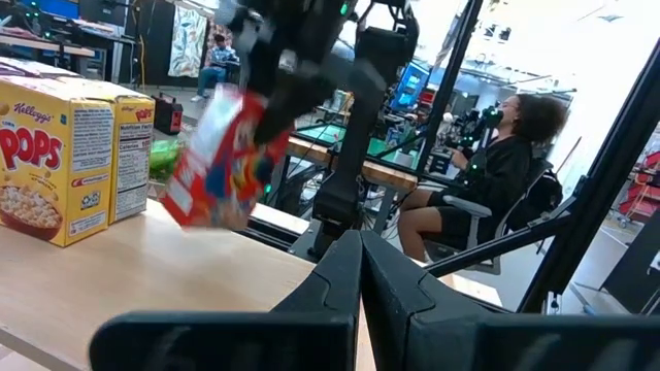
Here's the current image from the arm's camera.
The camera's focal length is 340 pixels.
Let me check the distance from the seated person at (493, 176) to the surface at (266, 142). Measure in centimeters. Just about 154.2cm.
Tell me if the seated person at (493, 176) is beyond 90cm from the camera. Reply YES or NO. YES.
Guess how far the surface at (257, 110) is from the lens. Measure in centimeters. Roughly 28.9cm from the viewpoint.
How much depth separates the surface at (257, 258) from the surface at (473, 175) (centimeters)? It's 130.7cm deeper.
